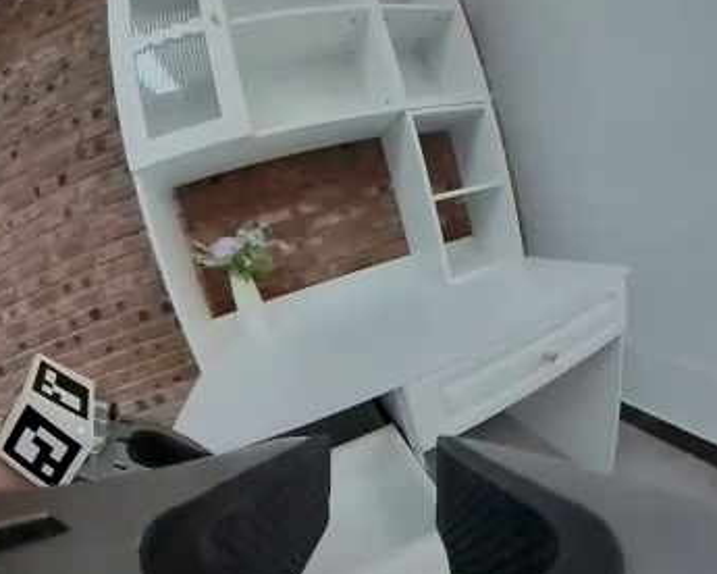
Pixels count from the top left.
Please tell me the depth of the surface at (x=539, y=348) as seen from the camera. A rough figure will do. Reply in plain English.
I'd say 569 mm.
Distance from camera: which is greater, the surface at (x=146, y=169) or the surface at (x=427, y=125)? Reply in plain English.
I'd go with the surface at (x=427, y=125).
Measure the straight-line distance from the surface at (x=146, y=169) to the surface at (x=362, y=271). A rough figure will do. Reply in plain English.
Around 713 mm.
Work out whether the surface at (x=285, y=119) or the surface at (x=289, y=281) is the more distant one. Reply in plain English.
The surface at (x=289, y=281) is farther.
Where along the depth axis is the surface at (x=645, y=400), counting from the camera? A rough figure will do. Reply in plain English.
Somewhere near 888 mm.
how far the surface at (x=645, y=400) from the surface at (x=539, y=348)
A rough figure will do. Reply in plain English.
840 mm or so.
